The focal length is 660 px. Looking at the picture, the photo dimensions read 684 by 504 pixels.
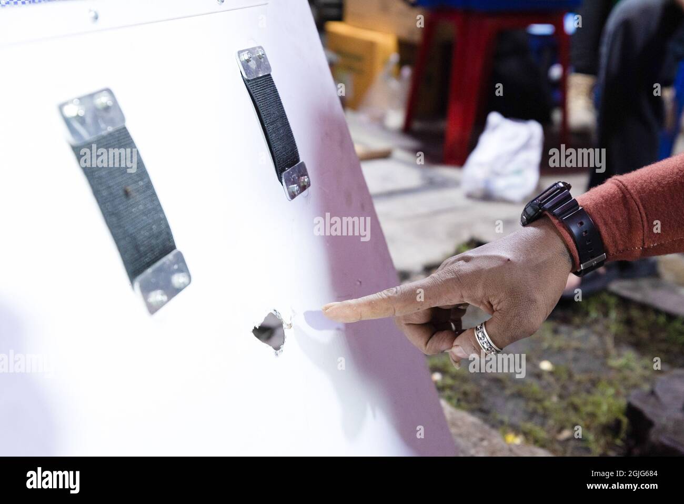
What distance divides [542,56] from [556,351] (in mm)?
3552

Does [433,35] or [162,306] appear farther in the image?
[433,35]

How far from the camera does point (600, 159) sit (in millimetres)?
2570

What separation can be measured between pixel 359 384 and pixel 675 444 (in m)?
1.03

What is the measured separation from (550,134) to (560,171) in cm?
75

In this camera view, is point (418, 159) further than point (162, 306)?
Yes

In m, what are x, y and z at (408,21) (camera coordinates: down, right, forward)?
(-1.61, 0.47, 4.66)

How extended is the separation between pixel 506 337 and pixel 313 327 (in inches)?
10.3

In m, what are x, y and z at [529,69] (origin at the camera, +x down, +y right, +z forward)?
(-1.21, 1.24, 4.41)

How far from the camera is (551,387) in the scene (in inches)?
80.8

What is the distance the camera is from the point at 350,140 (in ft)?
3.59

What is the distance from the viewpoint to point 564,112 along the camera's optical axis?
13.7 feet

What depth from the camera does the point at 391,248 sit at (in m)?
2.79

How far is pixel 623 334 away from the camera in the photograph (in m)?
2.36

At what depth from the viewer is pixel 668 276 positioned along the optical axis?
283 centimetres

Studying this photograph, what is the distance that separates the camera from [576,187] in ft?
12.1

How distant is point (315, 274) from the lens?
0.92 meters

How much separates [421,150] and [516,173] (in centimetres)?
94

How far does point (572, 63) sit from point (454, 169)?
0.89 m

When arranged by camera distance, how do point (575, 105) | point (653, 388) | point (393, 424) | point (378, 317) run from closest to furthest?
point (378, 317) → point (393, 424) → point (653, 388) → point (575, 105)

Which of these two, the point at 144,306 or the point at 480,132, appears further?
the point at 480,132

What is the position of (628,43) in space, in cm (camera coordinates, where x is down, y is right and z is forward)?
(-76, 104, 241)

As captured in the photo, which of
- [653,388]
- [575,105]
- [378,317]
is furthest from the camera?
[575,105]
